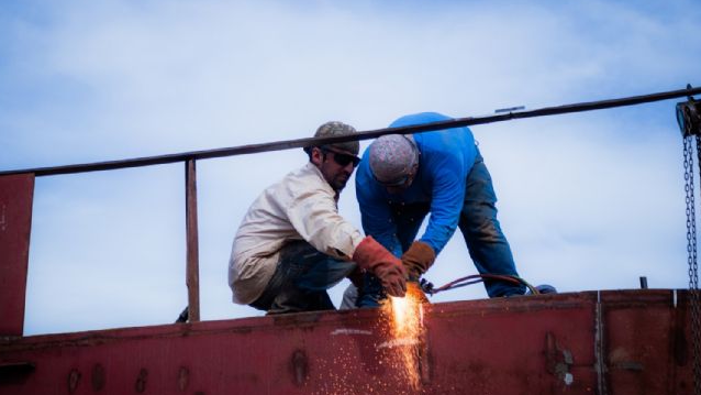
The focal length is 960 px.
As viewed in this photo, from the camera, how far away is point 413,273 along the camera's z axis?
18.8 feet

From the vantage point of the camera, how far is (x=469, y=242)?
7043 millimetres

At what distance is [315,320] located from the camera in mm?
5071

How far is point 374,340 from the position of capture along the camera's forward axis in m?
4.96

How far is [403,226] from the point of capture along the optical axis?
7.11 m

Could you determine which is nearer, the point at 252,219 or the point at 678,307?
the point at 678,307

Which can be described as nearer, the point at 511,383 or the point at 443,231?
the point at 511,383

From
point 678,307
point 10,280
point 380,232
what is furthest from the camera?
point 380,232

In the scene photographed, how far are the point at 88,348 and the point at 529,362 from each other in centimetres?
244

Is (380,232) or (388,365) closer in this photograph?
(388,365)

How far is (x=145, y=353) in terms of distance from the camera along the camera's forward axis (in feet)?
17.4

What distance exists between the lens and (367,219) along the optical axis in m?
6.85

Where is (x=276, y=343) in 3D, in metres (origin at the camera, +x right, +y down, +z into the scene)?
(-0.39, 0.77, 5.10)

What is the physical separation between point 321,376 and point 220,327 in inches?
24.6

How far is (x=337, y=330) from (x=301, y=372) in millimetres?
290

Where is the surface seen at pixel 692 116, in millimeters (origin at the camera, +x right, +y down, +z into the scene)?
(1674, -398, 4701)

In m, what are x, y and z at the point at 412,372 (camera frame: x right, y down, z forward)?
(0.32, 0.89, 4.89)

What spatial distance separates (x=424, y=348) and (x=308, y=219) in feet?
3.24

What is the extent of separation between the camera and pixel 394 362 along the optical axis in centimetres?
492

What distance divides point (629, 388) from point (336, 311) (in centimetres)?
151

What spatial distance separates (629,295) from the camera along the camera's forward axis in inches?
184

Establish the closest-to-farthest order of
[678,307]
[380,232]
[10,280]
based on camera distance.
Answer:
[678,307] < [10,280] < [380,232]

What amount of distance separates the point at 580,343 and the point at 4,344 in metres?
3.23
